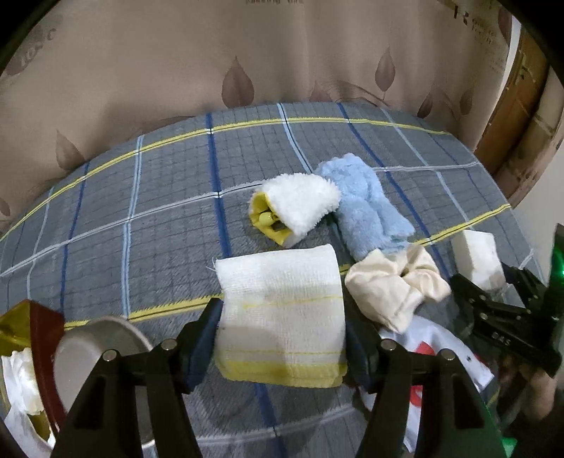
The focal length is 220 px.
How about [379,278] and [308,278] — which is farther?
[379,278]

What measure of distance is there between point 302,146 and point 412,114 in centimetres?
33.3

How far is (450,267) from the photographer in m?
0.178

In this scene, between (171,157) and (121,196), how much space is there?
79 mm

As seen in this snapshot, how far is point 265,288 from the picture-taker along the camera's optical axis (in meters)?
0.104

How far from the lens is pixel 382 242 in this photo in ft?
0.495

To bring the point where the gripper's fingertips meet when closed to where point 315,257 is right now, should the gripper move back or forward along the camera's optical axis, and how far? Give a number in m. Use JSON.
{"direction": "back", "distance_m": 0.024}

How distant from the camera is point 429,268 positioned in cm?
14.4

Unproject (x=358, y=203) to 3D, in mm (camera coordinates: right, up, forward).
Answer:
(68, 33, 174)

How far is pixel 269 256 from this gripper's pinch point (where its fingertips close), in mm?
35

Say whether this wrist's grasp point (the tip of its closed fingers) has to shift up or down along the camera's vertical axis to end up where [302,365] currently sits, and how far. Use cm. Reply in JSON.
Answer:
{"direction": "down", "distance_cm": 2.1}

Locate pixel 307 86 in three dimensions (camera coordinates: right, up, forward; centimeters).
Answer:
(4.6, 24.1, 26.8)

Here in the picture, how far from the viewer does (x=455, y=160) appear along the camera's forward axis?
0.934 ft

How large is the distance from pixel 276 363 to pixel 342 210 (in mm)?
132

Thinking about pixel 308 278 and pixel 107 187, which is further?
pixel 107 187

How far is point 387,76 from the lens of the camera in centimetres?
27.1

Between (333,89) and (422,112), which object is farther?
(422,112)

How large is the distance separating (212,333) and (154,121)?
0.976 feet

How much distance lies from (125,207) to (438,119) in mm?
666

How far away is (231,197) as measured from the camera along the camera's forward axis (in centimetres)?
20.8

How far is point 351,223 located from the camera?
0.167 m

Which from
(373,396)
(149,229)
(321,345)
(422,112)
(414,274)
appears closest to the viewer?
(321,345)

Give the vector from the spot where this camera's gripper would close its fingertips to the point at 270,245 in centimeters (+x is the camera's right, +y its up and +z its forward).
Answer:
(-0.7, 3.3, 5.4)

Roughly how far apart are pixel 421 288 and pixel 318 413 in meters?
0.117

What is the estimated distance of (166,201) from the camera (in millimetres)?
203

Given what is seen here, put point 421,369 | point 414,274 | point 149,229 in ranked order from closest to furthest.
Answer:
point 421,369, point 414,274, point 149,229

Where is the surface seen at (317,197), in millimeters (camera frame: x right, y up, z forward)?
(29, 33, 156)
